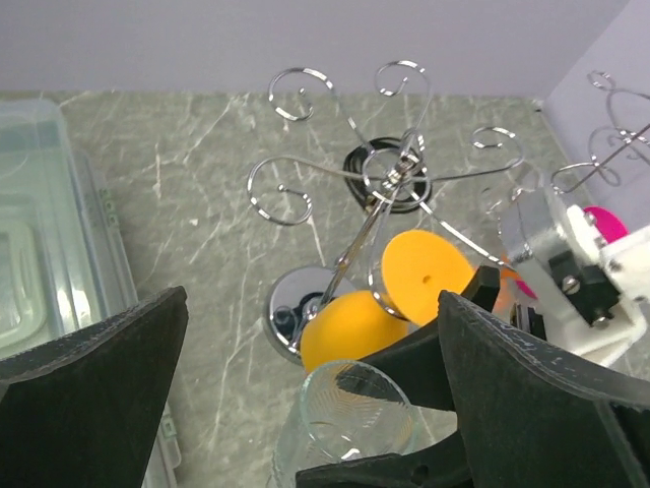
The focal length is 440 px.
Judging by eye, the surface at (20, 465) is 70 mm from the camera.
Judging by eye, the surface at (5, 300) is 341 mm from the camera.
Judging by eye, the surface at (513, 31) is 840 mm from the camera.
Judging by eye, the surface at (483, 120) is 937 mm from the camera.
Judging by eye, the surface at (286, 95) is 830 mm from the camera.
